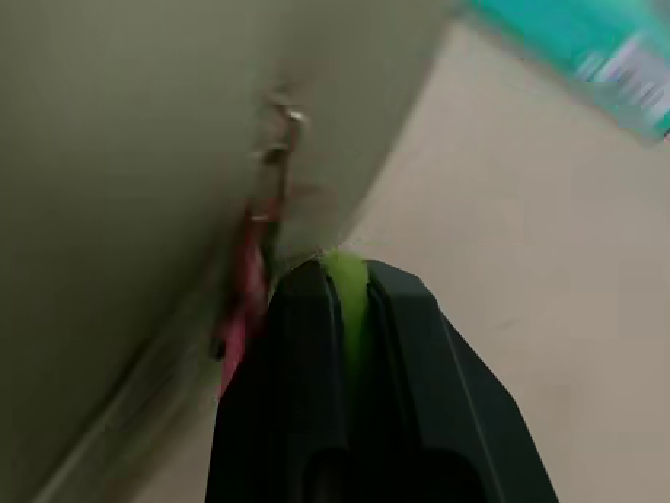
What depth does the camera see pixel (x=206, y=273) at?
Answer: 7.7 cm.
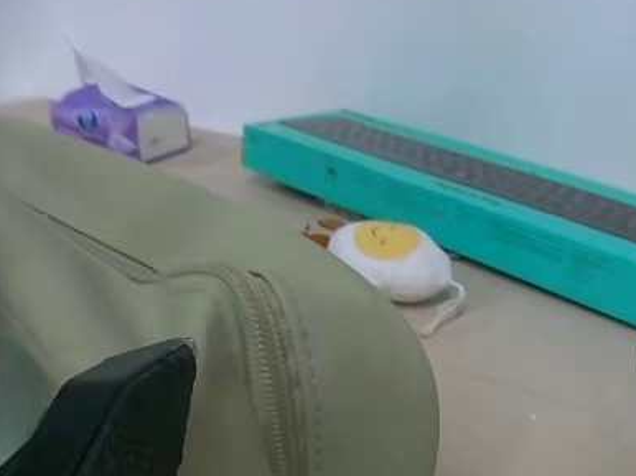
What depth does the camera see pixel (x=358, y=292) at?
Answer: 14.9 cm.
